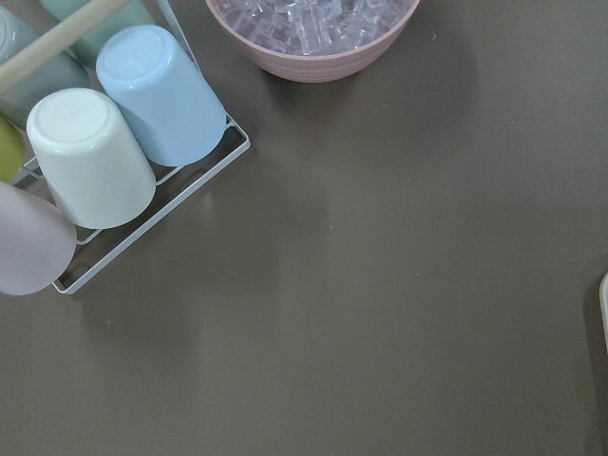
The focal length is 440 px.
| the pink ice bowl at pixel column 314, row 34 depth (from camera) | 15.6 inches |
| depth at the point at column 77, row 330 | 16.0 inches |
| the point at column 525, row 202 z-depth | 16.7 inches |
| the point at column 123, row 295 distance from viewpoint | 16.2 inches |
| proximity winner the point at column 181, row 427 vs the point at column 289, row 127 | The point at column 181, row 427 |
